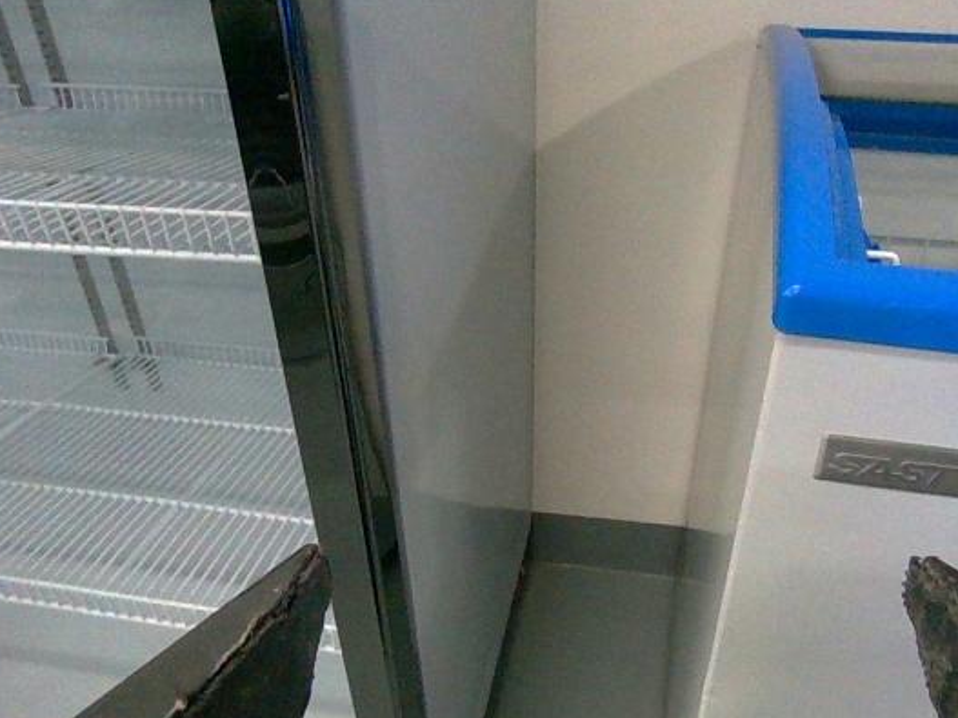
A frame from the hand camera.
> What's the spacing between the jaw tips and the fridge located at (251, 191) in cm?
The gap from the gripper tips to the fridge located at (251, 191) is around 27.8 cm.
